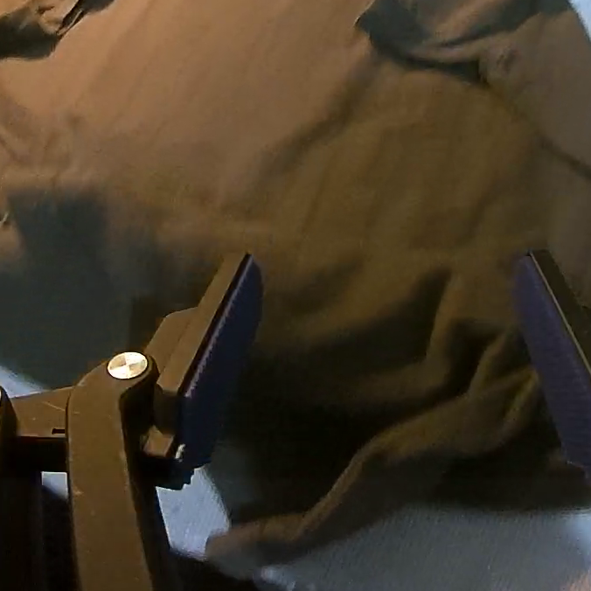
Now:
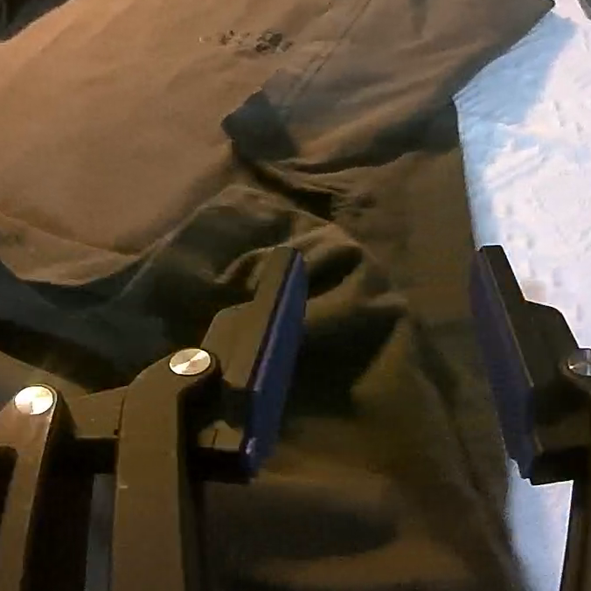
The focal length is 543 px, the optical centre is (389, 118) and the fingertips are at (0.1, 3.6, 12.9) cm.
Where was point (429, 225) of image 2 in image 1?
[568, 70]
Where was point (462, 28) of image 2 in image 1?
out of view
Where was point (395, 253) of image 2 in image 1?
[548, 93]
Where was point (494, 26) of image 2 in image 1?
out of view
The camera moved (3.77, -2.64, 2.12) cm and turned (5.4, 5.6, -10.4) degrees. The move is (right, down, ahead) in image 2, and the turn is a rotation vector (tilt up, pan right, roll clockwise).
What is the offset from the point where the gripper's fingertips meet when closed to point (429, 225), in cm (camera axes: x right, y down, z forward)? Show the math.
Same point in image 1: (568, 70)
Lens distortion: too large to triangulate
Depth ≈ 19.6 cm
Right of the camera = (x − centre x) × depth ÷ focal length = (429 − 389) × 19.6 ÷ 543 = 1.4 cm
Down from the camera = (y − centre y) × depth ÷ focal length = (225 − 118) × 19.6 ÷ 543 = 3.9 cm
From the fingertips = (right, down, depth) − fingertips = (1.4, 3.9, 19.6) − (0.1, 3.6, 12.9) = (1.3, 0.3, 6.7) cm
If I closed now, would that point be between the fingertips? no
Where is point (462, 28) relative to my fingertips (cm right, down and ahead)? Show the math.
Same point in image 1: out of view, so can't triangulate
Depth ≈ 28.4 cm
Right of the camera = (x − centre x) × depth ÷ focal length = (462 − 389) × 28.4 ÷ 543 = 3.8 cm
Down from the camera = (y − centre y) × depth ÷ focal length = (28 − 118) × 28.4 ÷ 543 = -4.7 cm
From the fingertips = (right, down, depth) − fingertips = (3.8, -4.7, 28.4) − (0.1, 3.6, 12.9) = (3.7, -8.3, 15.5) cm
If I closed now, would that point be between the fingertips? no
